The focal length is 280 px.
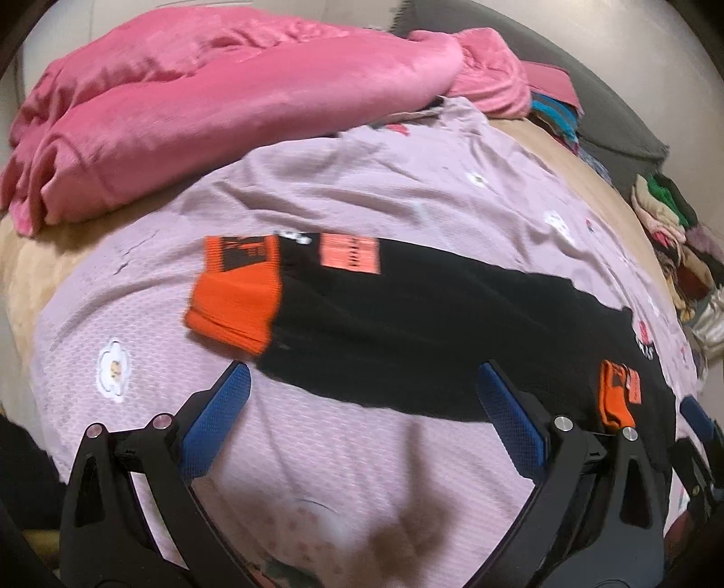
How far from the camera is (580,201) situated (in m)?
0.500

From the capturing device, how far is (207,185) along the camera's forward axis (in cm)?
18.8

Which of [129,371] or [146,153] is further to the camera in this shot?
[146,153]

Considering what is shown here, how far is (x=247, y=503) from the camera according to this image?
9.0 centimetres

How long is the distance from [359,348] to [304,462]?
0.072 m

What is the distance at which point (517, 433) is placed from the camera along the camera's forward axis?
6.9cm

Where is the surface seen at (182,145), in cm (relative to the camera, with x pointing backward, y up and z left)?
(-17.0, 11.6, 14.6)

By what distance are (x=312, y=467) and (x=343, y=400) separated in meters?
0.042

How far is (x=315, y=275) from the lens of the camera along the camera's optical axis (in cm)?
18.0

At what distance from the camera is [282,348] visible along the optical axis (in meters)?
0.143

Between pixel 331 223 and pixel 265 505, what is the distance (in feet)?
0.643

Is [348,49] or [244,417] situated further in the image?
[348,49]

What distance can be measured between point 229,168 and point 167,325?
0.143 meters

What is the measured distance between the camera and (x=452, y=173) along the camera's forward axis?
34.6 centimetres

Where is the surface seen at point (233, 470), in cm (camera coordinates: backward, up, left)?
(-9.8, -8.5, 5.9)

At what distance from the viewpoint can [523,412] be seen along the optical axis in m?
0.071

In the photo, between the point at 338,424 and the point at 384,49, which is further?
the point at 384,49
